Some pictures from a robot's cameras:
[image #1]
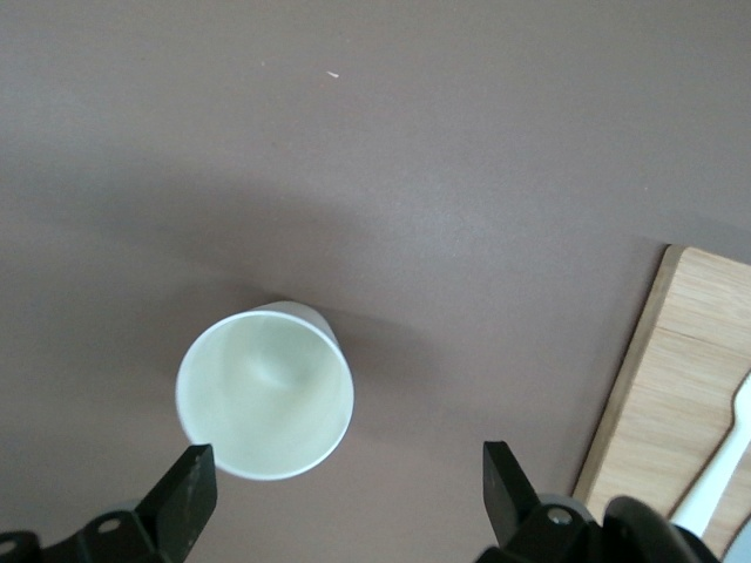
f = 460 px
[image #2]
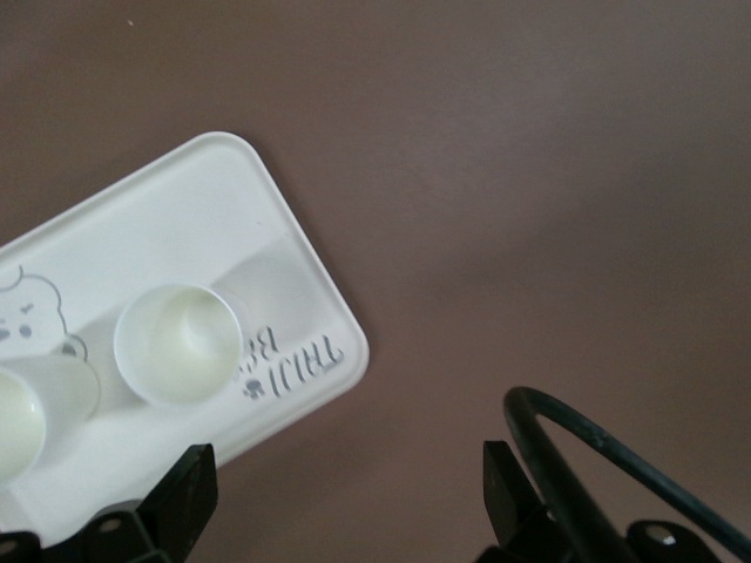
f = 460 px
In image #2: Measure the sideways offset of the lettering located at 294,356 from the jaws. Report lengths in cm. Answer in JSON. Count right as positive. {"right_cm": -5.4}
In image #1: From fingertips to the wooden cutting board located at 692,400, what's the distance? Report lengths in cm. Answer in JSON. {"estimate_cm": 23.9}
